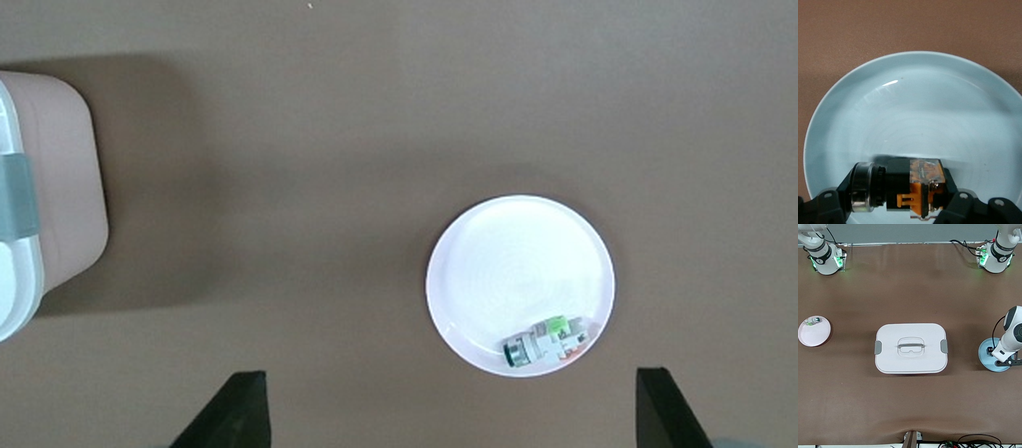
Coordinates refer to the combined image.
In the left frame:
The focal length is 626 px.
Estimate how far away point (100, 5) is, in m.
0.599
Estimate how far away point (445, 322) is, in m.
0.621
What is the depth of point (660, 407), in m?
0.128
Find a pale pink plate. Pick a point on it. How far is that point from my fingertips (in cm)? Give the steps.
Where the fingertips would meet: pixel (452, 381), depth ≈ 16.4 cm
Pale pink plate: pixel (490, 266), depth ≈ 61.7 cm
Forward = object depth - fingertip depth = 61.7 - 16.4 = 45.3 cm
Right of the fingertips ≈ 0.8 cm
Down from the fingertips ≈ 5.2 cm
Distance = √(forward² + right² + down²) = √(45.3² + 0.8² + 5.2²) = 45.6 cm
